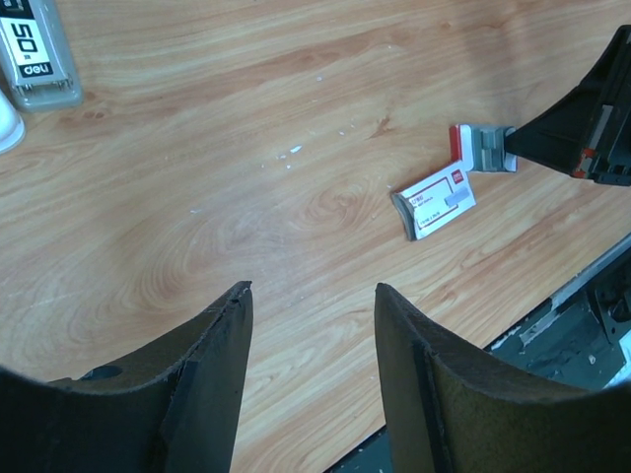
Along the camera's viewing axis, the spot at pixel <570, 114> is 12.5 in out.
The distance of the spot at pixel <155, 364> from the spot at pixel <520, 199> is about 14.9 in.
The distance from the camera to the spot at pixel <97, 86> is 9.3 in.
